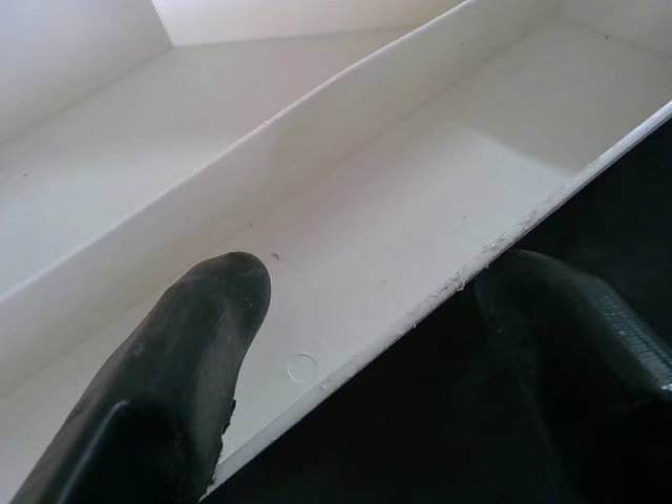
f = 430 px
Question: Which is farther out, point (437, 177) or point (572, 331)?
Answer: Point (437, 177)

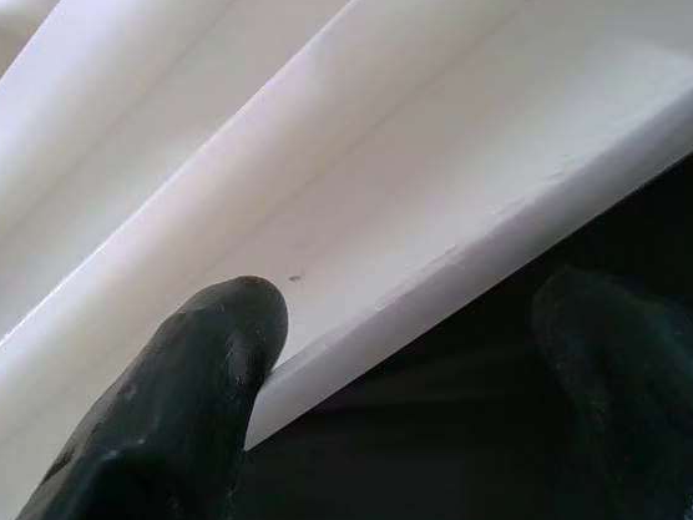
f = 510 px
Question: Which is farther out, point (671, 433) or point (278, 343)?
Answer: Point (278, 343)

